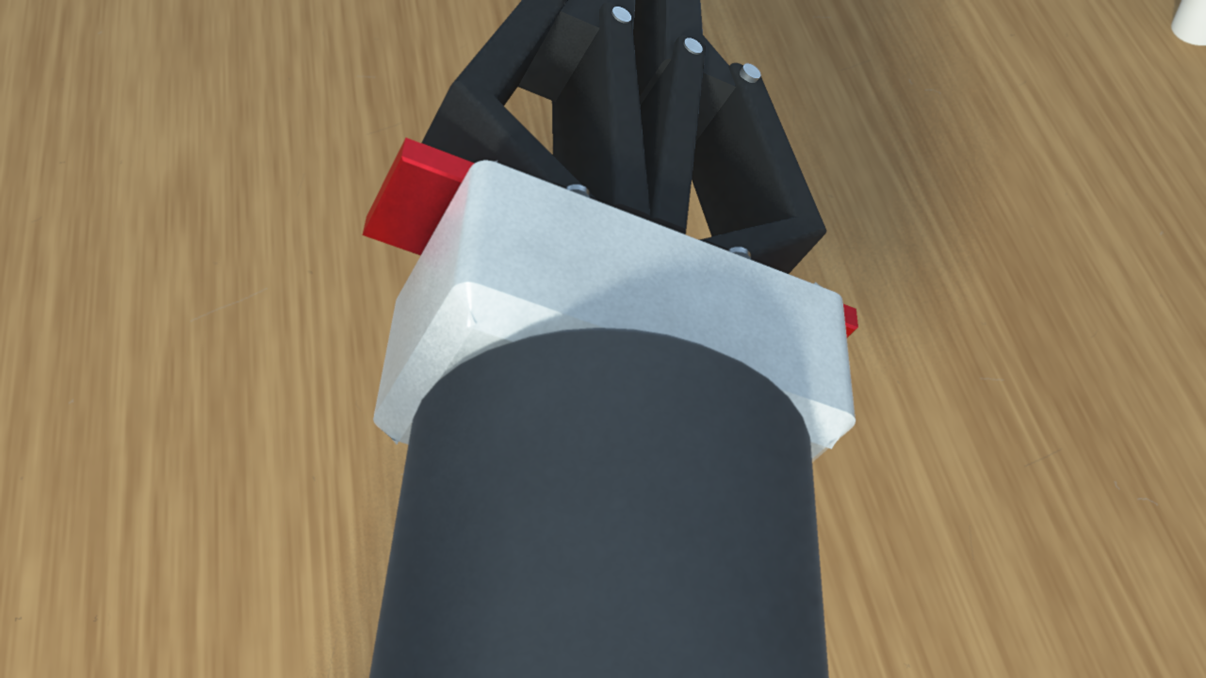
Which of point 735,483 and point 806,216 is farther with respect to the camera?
point 806,216

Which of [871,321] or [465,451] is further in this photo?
[871,321]

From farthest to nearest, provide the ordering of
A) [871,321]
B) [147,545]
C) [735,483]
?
[871,321]
[147,545]
[735,483]

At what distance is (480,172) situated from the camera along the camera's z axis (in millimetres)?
216

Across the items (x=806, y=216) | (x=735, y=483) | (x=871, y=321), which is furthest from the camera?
(x=871, y=321)

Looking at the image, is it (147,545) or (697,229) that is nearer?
(147,545)

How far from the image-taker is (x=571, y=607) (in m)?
0.166

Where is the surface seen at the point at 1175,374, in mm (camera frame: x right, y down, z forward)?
(271, 17, 600)

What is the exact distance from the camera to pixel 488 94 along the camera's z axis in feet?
0.794

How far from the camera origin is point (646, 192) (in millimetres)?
245

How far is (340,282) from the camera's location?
0.639 m

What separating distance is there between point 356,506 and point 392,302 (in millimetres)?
116

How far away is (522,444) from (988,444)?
43.6 cm

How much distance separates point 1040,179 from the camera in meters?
0.680

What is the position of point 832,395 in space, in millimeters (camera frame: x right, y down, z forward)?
(40, 10, 223)

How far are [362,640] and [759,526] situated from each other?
14.65 inches

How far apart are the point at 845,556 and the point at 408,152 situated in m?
0.368

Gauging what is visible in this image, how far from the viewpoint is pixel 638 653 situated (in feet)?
0.531

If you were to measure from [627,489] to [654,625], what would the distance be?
0.021 meters

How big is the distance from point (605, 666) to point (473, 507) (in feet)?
0.109

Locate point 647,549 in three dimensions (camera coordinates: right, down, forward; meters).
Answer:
(0.006, 0.028, 0.172)

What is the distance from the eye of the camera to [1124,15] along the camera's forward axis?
76.3cm

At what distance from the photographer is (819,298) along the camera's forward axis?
0.777 feet
